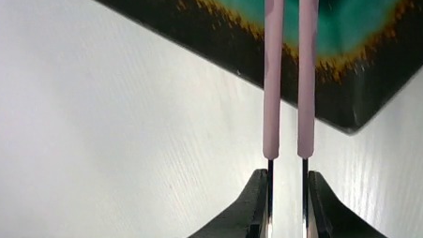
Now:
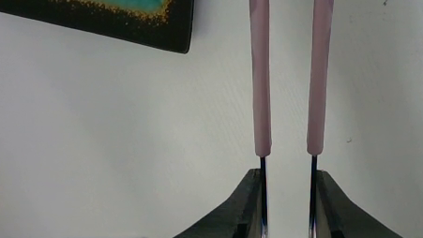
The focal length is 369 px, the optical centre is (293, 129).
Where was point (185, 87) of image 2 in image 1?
hidden
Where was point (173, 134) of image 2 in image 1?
hidden
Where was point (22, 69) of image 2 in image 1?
[39, 41]
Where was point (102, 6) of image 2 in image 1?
[236, 20]
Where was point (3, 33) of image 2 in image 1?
out of view
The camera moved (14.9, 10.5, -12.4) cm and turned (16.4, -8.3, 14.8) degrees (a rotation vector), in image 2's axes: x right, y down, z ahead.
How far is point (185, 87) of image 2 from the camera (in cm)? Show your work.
Match in image 1: hidden, so can't triangulate
Estimated depth: about 33.5 cm
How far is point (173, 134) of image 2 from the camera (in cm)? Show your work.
Match in image 1: hidden, so can't triangulate
Estimated depth: about 35.9 cm
